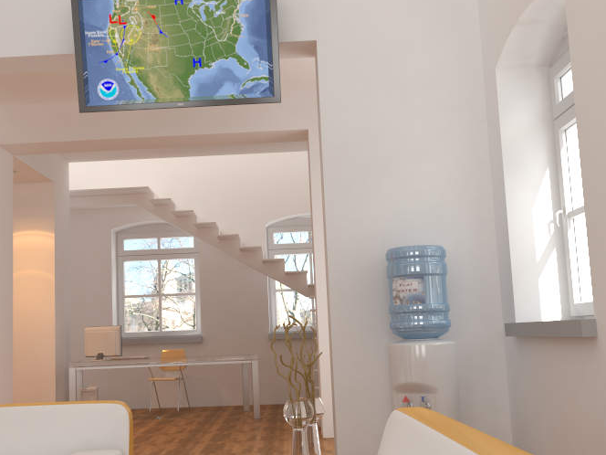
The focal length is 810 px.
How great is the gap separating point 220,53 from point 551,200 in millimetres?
2356

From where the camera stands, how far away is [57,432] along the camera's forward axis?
13.6 ft

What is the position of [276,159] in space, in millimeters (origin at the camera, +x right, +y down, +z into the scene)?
(-405, -1012, 12045)

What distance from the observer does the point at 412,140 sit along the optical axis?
5.55m

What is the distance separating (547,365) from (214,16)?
3.03m

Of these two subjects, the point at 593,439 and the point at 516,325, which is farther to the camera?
the point at 516,325

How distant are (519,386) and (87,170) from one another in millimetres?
8481

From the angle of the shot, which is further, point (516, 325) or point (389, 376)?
point (389, 376)

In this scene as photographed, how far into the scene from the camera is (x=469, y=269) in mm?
5443

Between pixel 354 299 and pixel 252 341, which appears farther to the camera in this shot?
pixel 252 341

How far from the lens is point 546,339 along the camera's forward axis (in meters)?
4.52

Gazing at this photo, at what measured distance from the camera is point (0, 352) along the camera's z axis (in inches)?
309

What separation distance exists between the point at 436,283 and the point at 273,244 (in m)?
7.30

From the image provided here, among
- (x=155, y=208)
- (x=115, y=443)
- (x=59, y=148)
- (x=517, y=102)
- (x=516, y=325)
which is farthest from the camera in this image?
(x=155, y=208)

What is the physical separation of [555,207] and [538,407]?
127 cm

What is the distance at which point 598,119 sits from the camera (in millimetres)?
3659

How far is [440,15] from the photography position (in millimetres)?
5668

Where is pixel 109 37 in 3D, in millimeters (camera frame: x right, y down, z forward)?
(-1317, -1293, 5422)

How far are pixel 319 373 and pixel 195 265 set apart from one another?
474cm

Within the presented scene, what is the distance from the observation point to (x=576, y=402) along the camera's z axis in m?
4.09

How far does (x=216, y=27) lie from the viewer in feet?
17.8

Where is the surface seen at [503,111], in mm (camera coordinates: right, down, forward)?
(1274, -737, 5271)

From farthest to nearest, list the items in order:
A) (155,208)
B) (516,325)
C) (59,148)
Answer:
(155,208)
(59,148)
(516,325)
